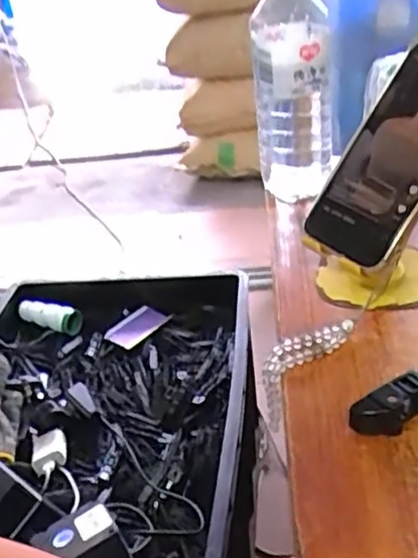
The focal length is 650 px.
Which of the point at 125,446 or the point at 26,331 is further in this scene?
the point at 26,331

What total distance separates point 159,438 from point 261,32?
0.526 metres

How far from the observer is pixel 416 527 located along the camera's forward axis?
12.34 inches

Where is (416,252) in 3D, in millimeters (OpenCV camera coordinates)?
(169, -22, 522)

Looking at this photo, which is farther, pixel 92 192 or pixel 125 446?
pixel 92 192

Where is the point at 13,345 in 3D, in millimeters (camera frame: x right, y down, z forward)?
(-307, 106, 1035)

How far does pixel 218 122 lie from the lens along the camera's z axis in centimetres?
201.3

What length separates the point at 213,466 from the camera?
2.595ft

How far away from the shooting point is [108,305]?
1.102m

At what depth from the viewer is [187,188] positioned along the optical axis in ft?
7.010

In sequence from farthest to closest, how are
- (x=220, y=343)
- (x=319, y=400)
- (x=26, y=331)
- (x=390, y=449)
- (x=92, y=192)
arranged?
(x=92, y=192) → (x=26, y=331) → (x=220, y=343) → (x=319, y=400) → (x=390, y=449)

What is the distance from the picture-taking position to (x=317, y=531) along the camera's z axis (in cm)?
31.6

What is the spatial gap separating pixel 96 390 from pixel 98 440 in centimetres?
11.5

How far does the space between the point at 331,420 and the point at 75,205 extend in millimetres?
1854

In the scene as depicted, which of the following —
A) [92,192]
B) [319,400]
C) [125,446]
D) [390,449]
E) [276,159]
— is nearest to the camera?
[390,449]

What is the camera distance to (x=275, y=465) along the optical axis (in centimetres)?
109.4

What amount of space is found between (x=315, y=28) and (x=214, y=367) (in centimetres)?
51.8

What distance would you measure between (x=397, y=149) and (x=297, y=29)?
18.1cm

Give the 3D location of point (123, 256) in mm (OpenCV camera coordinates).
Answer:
(-257, -68, 1967)

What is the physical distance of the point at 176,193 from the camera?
2090 millimetres

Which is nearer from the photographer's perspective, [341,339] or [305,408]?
[305,408]

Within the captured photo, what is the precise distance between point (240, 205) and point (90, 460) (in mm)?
1155

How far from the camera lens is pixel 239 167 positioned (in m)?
2.041
